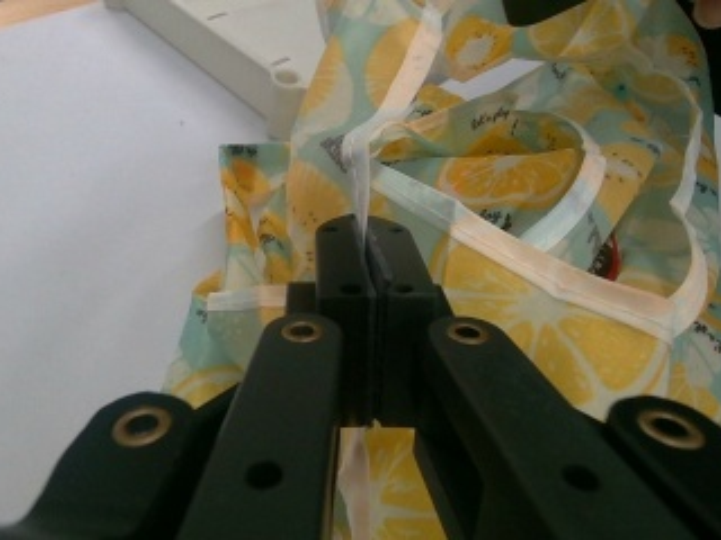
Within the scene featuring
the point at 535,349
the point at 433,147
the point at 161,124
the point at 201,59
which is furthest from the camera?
the point at 201,59

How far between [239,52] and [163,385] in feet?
0.613

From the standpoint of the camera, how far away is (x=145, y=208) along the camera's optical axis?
231mm

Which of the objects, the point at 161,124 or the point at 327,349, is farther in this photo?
the point at 161,124

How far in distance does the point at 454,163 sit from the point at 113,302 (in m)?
0.151

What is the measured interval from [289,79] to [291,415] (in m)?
0.232

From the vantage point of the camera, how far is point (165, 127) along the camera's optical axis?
265mm

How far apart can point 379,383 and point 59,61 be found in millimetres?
298

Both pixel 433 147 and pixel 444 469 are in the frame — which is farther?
pixel 433 147

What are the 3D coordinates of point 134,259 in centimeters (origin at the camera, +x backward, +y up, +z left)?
(-21.4, 0.5, 10.3)

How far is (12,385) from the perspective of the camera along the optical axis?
171 millimetres

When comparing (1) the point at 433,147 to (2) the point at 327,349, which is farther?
(1) the point at 433,147

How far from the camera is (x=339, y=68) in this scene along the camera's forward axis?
16.5 centimetres

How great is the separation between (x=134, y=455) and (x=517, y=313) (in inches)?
3.89

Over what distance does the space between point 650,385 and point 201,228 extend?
0.190 meters

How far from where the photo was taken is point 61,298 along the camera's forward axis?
0.195 metres

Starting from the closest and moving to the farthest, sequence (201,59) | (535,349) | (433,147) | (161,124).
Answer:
(535,349) < (433,147) < (161,124) < (201,59)

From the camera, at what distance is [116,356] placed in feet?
0.616

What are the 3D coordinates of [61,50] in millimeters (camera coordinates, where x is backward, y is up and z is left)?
(-281, 134, 182)

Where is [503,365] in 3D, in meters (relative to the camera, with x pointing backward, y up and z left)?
(-0.071, -0.014, -0.020)

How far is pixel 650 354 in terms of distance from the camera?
0.129 metres

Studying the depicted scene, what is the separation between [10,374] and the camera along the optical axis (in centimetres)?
17.3

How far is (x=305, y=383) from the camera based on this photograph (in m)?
0.066
